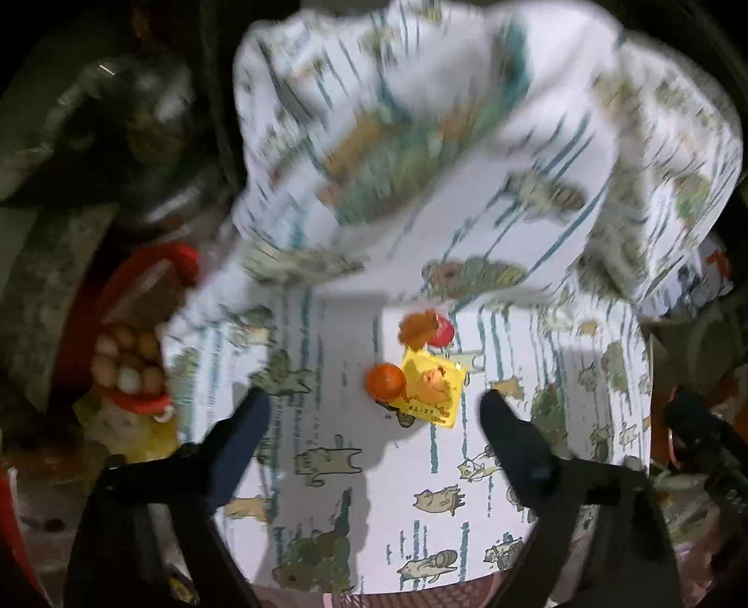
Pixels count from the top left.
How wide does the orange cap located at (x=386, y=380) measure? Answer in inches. 1.3 in.
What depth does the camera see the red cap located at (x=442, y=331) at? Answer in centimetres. 25.1 cm.
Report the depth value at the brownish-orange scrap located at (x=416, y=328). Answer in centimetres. 24.8 cm.
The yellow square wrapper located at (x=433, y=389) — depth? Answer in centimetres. 23.2 cm.
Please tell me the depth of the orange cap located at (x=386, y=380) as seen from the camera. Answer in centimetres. 22.1 cm.
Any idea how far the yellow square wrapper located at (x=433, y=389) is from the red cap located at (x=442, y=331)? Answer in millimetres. 53 mm.
